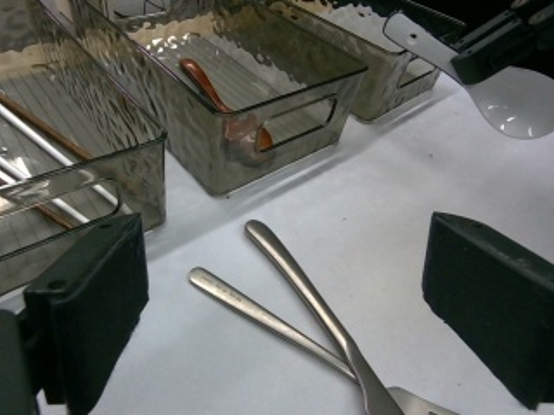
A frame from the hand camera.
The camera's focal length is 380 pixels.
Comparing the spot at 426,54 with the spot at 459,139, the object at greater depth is the spot at 459,139.
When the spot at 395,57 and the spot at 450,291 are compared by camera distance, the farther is the spot at 395,57.
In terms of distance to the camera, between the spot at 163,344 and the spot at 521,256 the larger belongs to the spot at 163,344.
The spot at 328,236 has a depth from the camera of 11.1 in.
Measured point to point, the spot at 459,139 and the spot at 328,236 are 8.6 in apart.
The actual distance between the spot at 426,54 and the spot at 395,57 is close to 3.6 in.
